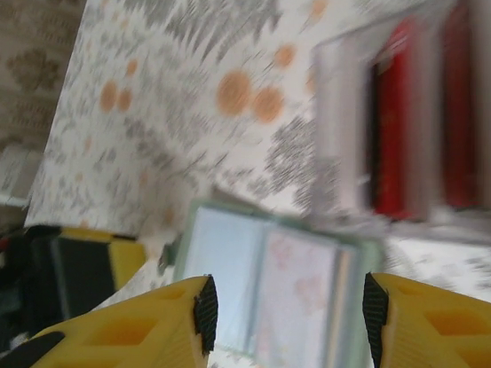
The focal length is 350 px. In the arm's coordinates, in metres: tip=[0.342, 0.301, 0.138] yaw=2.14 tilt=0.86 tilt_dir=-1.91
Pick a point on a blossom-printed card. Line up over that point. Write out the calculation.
Blossom-printed card: at (296, 278)
Going straight down, the gripper lands at: (420, 256)
Error right in the image: about -0.083 m
Error up in the image: about -0.017 m
Image right, in the arm's axes = (cos(yaw), sin(yaw)) = (cos(2.14), sin(2.14)) = (-0.539, 0.842)
Image up, in the arm's axes = (-sin(yaw), cos(yaw)) = (-0.842, -0.539)
Move = error right * image right + error up * image up = -0.083 * (-0.539, 0.842) + (-0.017) * (-0.842, -0.539) = (0.059, -0.061) m
New position = tip + move = (0.342, 0.301) + (0.059, -0.061) = (0.401, 0.240) m
Distance to move = sqrt(0.059^2 + (-0.061)^2) = 0.085 m
Lined up before moving (within 0.02 m)? 0.085 >= 0.02, so no
